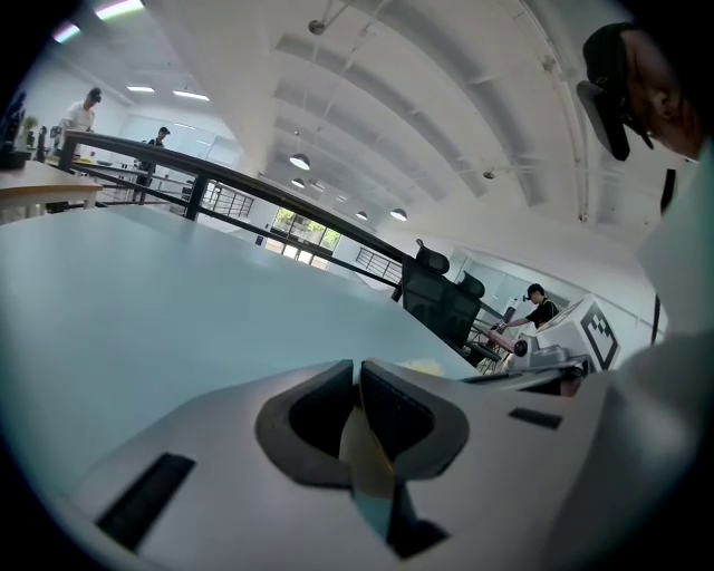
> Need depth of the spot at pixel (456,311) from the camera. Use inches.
About 48.9 in
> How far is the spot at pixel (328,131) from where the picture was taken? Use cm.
About 351.5 cm
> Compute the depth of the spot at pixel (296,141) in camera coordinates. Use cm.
About 416.3 cm
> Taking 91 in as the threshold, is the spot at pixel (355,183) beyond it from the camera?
Yes
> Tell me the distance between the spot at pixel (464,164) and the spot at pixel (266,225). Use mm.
About 7322 mm
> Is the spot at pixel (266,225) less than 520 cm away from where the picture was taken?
No
